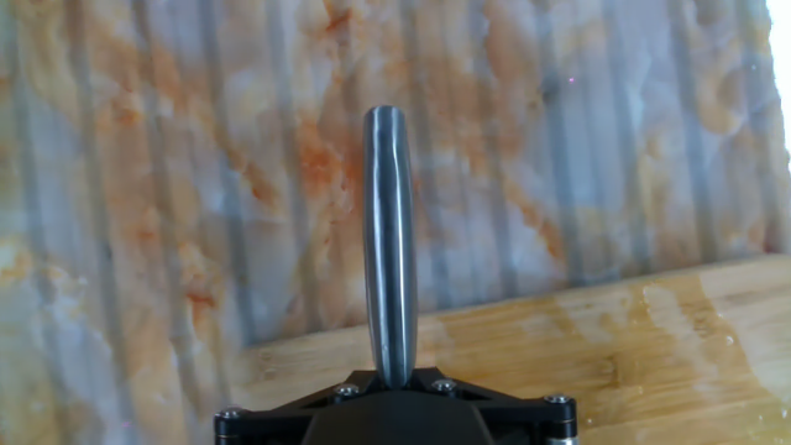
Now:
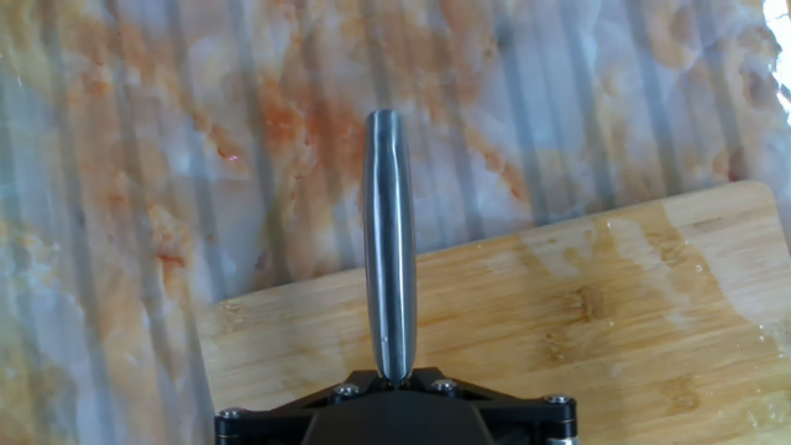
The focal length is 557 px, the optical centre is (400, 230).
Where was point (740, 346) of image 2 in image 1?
[761, 417]
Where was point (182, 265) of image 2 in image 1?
[212, 306]
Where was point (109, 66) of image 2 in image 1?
[140, 93]
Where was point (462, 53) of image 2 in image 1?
[507, 104]
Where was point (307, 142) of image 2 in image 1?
[343, 187]
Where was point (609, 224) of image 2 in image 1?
[645, 291]
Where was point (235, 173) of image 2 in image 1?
[269, 215]
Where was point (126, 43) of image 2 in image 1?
[158, 72]
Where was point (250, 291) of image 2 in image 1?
[281, 337]
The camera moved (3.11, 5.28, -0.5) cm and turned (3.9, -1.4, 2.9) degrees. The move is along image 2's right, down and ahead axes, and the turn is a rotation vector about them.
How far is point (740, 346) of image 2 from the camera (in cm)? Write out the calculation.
Same point in image 1: (761, 417)
Lens distortion: small
Without the rotation = (761, 417) rotated by (-3.9, 1.4, -2.9) degrees = (800, 444)
Shift in y = 444 - 346 = 98 px
Pixels from centre = 444 - 230 = 214 px
Depth = (focal length * move down - pixels from centre * move ahead) / shift = (557 * 5.28 - 214 * (-0.5)) / 98 = (2940.96 - (-107)) / 98 = 3047.96 / 98 = 31.1 cm
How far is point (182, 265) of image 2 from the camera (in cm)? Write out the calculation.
Same point in image 1: (212, 306)
Lens distortion: small
Without the rotation = (212, 306) rotated by (-3.9, 1.4, -2.9) degrees = (230, 353)
Shift in y = 353 - 265 = 88 px
Pixels from centre = 353 - 230 = 123 px
Depth = (focal length * move down - pixels from centre * move ahead) / shift = (557 * 5.28 - 123 * (-0.5)) / 88 = (2940.96 - (-61.5)) / 88 = 3002.46 / 88 = 34.1 cm
